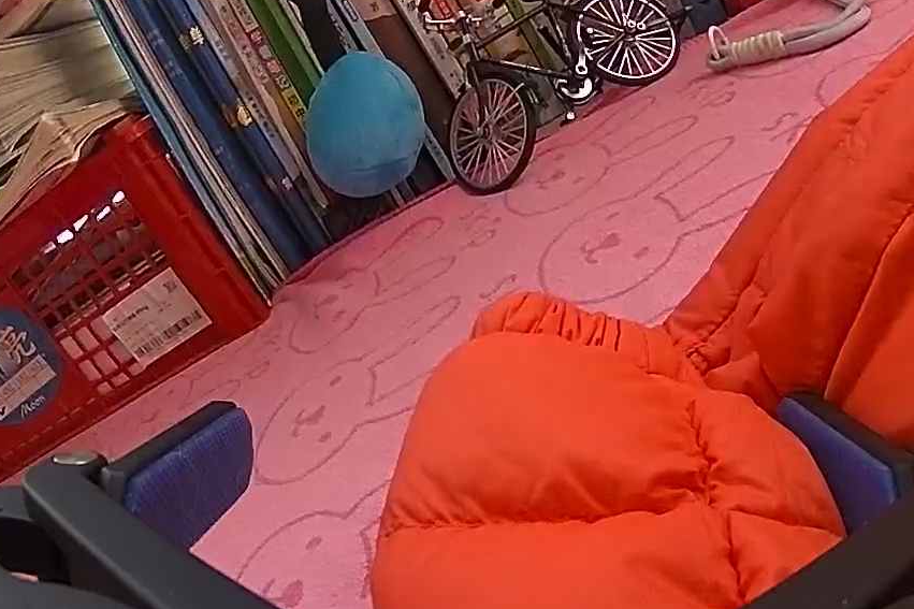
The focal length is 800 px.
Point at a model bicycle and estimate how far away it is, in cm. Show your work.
Position in the image: (611, 32)
Opposite edges: (453, 106), (679, 41)
Size in pixels = √((679 − 453)² + (106 − 41)²) = 235 px
Real size ≈ 14.3 cm
Distance = focal length × real size ÷ size in pixels = 800 × 14.3 ÷ 235 = 48.7 cm
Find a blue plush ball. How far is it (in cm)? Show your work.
Position in the image: (366, 110)
Opposite edges: (365, 53), (365, 197)
Size in pixels = 197 − 53 = 144 px
Real size ≈ 7.9 cm
Distance = focal length × real size ÷ size in pixels = 800 × 7.9 ÷ 144 = 43.9 cm
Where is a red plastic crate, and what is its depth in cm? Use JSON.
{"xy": [14, 352], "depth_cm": 44.2}
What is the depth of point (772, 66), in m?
0.391
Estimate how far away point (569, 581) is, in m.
0.091
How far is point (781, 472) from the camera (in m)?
0.111
